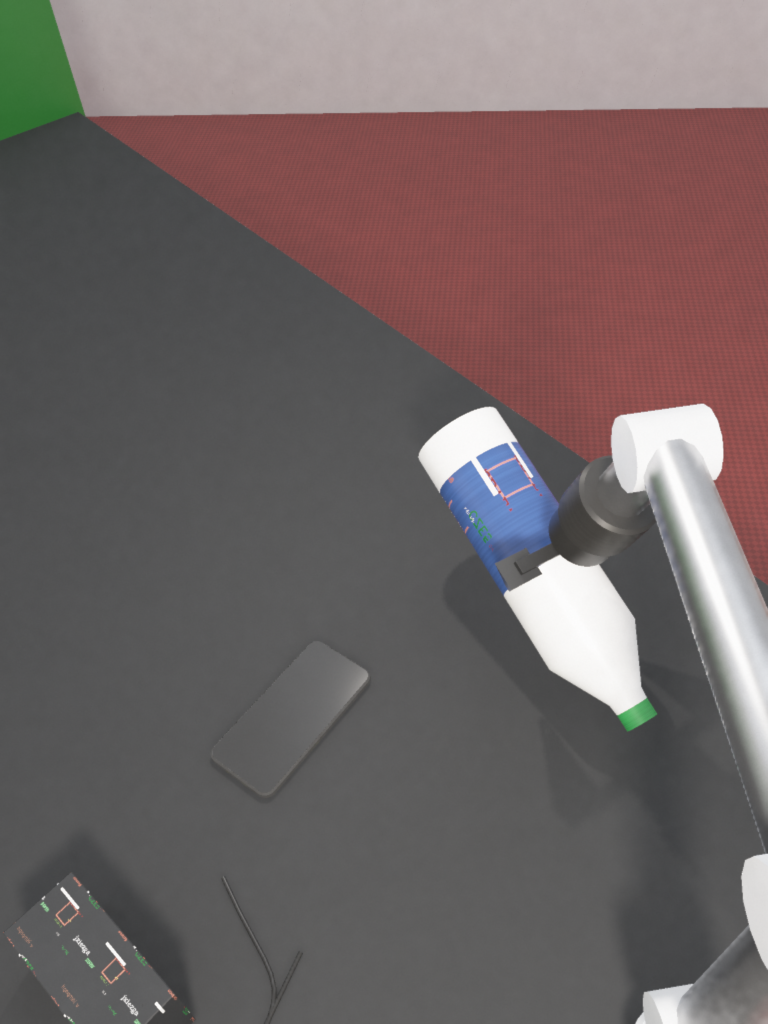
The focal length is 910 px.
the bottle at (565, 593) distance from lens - 0.79 meters
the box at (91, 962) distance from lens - 0.66 meters
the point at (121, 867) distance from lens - 0.78 meters
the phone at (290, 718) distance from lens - 0.86 meters
